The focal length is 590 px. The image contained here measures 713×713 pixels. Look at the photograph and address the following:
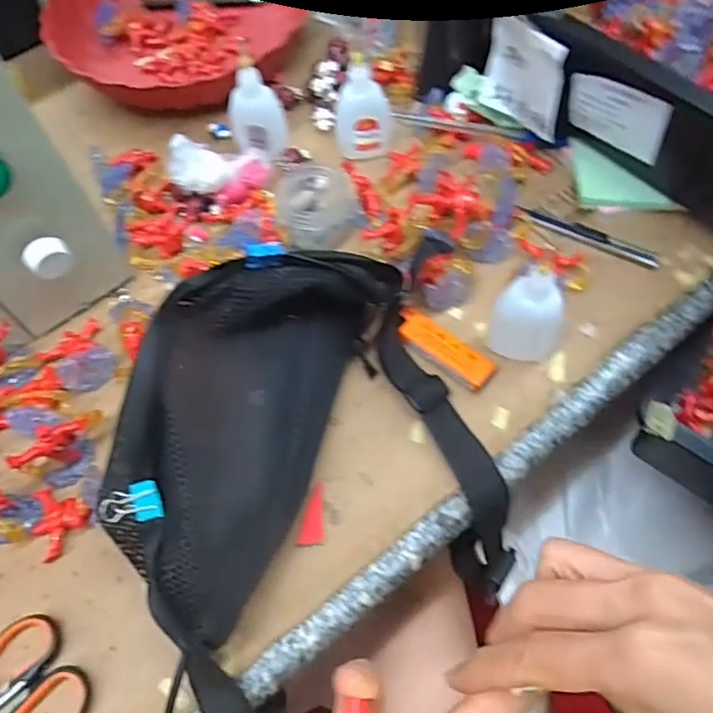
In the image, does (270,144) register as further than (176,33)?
No

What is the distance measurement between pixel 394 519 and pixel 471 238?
8.23 inches

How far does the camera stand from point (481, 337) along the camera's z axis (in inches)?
16.51

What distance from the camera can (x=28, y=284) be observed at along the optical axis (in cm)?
41.1

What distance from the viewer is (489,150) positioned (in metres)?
0.487

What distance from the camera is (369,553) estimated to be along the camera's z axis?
360 millimetres

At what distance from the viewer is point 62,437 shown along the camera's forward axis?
14.46 inches

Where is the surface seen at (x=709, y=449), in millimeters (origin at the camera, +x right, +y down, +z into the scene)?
(257, 68, 433)

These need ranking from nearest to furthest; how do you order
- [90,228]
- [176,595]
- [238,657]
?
1. [176,595]
2. [238,657]
3. [90,228]

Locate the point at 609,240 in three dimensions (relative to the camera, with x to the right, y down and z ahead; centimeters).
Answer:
(19.6, -9.0, 46.1)

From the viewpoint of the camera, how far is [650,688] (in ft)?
0.607

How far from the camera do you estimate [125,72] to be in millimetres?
559

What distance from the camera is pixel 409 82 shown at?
1.812 ft

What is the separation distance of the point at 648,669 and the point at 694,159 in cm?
36.0

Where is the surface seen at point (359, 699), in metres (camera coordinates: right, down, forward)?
(0.001, 0.112, 0.194)

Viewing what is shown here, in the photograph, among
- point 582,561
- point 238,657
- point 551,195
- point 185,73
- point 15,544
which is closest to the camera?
point 582,561

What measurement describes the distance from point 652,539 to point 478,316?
1.141 ft

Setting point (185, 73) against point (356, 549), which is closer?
point (356, 549)

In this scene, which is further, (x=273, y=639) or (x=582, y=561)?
(x=273, y=639)

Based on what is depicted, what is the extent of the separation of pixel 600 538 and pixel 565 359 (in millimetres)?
278

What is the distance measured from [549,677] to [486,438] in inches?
7.41

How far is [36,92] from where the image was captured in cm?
54.4

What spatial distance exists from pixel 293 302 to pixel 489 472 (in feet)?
0.542
